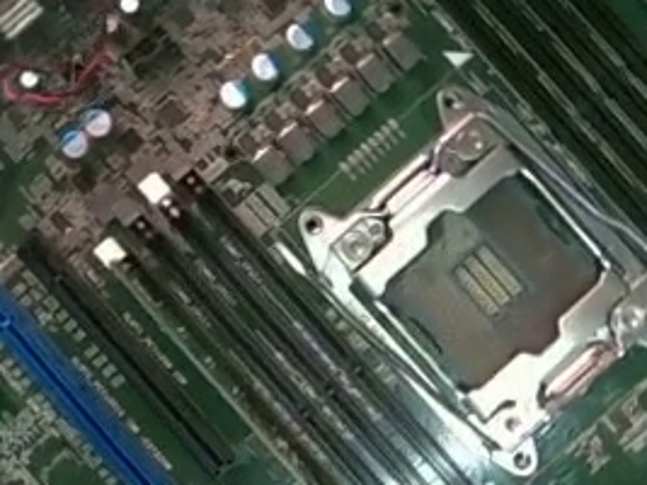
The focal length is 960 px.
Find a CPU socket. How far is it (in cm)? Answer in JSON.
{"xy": [493, 272], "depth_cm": 28.6}
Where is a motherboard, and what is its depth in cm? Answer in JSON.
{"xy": [403, 241], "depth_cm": 28.1}
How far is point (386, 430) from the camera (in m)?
0.286
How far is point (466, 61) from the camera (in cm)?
29.0
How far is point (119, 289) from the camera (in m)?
0.291
